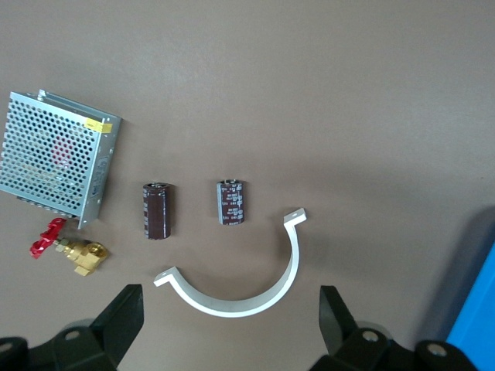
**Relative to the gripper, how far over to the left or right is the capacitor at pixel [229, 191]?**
left: 1.2 cm

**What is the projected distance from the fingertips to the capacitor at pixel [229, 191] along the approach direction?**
around 16.8 cm

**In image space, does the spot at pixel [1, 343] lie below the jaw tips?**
yes

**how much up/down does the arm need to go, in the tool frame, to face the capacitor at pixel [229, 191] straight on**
up: 4.5 cm

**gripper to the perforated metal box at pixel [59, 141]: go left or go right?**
left

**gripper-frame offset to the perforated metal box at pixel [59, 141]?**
left: 19.1 cm, up: 9.9 cm, forward: 15.8 cm

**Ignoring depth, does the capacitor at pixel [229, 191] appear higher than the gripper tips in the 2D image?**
yes

